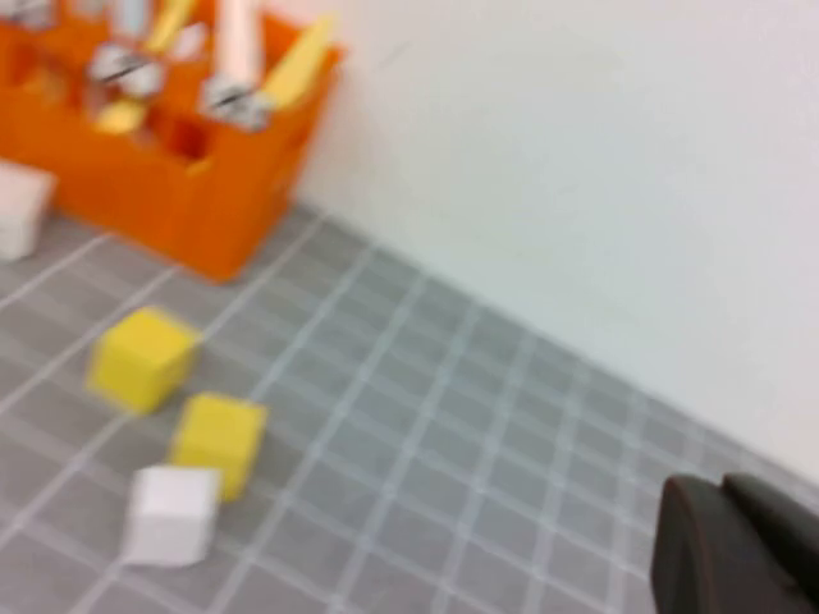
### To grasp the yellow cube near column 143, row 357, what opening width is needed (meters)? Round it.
Close to 0.05 meters.

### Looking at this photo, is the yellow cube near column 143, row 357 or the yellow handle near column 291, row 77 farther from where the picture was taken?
The yellow handle, by depth.

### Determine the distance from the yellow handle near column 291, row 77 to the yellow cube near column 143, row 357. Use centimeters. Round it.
Roughly 20 centimeters.

